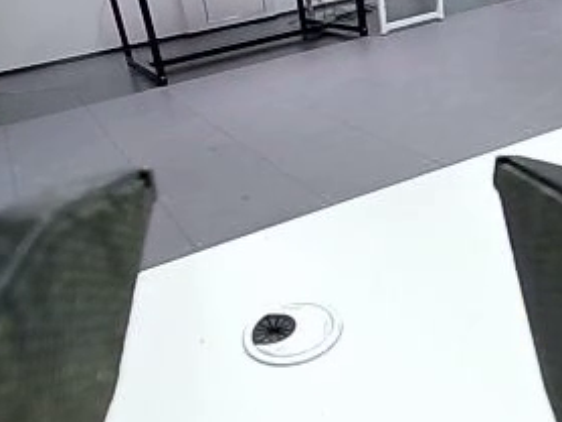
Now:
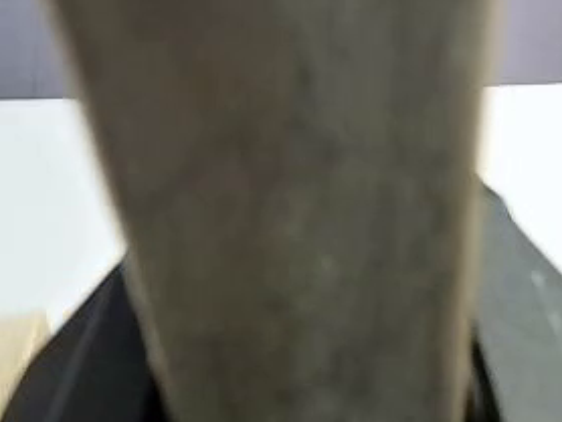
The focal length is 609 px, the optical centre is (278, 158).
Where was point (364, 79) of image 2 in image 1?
out of view
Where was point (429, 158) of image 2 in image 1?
moved
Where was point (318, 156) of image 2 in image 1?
moved
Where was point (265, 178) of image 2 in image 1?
moved
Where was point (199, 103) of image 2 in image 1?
moved
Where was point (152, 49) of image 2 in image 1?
moved
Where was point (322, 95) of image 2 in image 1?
moved
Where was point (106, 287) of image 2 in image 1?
on the gripper
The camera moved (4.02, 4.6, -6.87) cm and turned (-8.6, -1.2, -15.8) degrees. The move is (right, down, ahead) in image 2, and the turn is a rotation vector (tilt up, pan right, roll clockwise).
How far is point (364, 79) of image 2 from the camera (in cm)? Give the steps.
Same point in image 1: out of view, so can't triangulate
Estimated depth: about 4.6 cm
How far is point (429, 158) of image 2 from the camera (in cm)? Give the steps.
Same point in image 1: it moved, so can't triangulate
Estimated depth: about 4.8 cm
